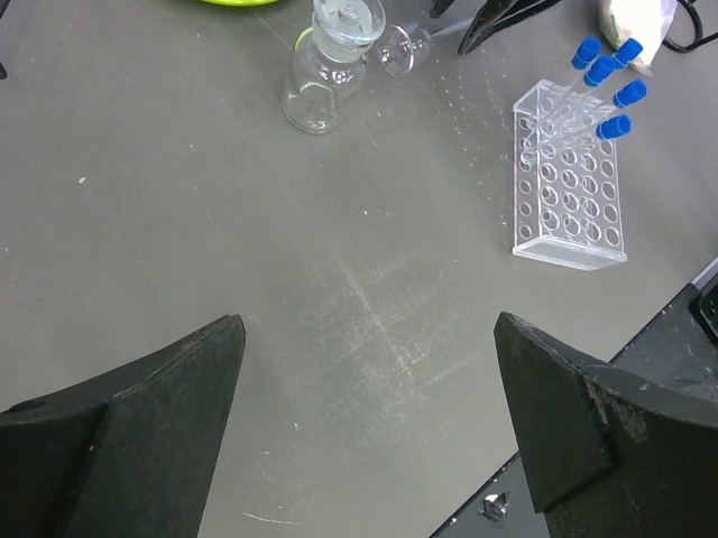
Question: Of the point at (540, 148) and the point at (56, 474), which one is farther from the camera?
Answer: the point at (540, 148)

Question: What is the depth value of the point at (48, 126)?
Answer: 0.246 meters

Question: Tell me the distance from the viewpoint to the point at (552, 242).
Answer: 0.305 meters

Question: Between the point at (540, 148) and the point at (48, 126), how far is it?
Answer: 0.320 meters

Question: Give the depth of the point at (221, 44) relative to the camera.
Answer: 0.292 meters

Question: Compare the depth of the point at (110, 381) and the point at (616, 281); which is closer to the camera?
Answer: the point at (110, 381)

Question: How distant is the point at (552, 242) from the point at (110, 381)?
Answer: 0.286 meters

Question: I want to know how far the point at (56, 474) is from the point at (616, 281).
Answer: 0.387 meters

